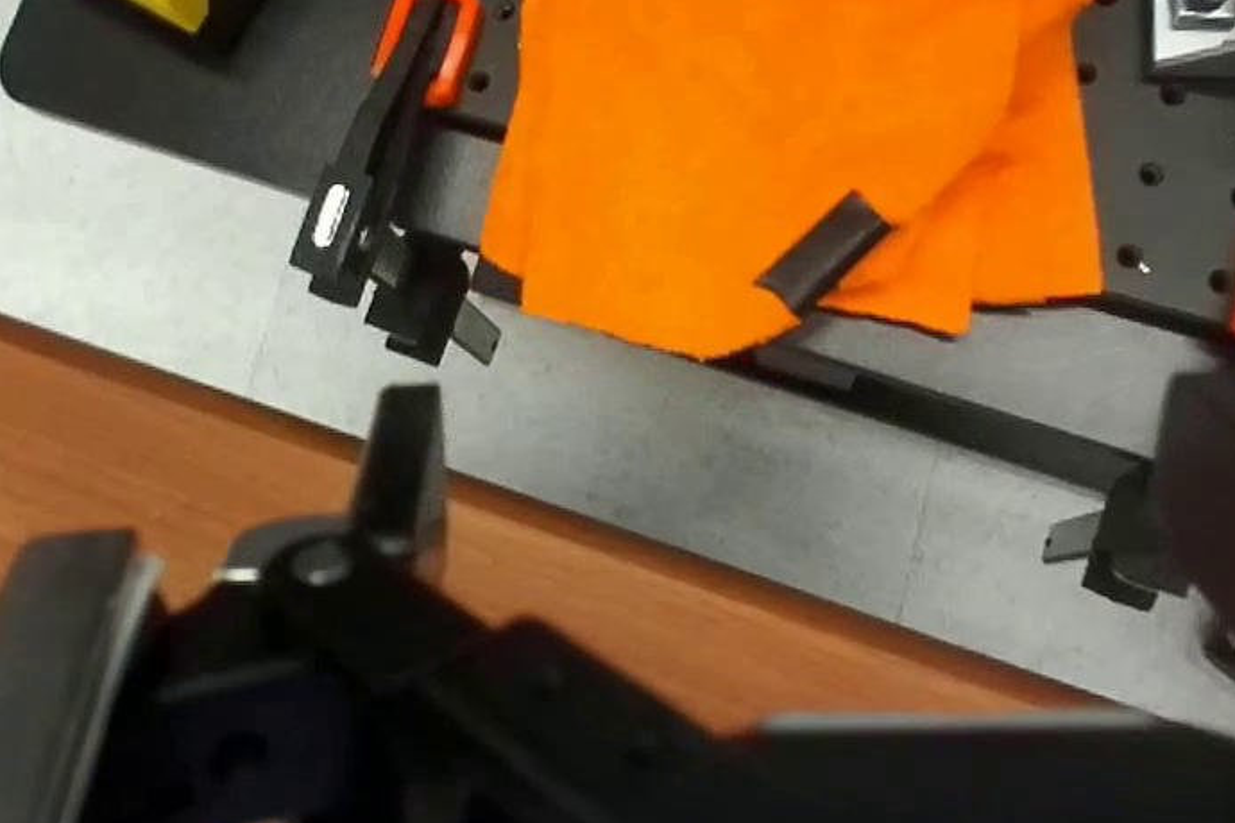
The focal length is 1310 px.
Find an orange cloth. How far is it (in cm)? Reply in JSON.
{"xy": [806, 2], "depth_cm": 38.4}
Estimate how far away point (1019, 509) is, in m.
1.129
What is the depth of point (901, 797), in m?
0.087
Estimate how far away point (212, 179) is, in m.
1.310
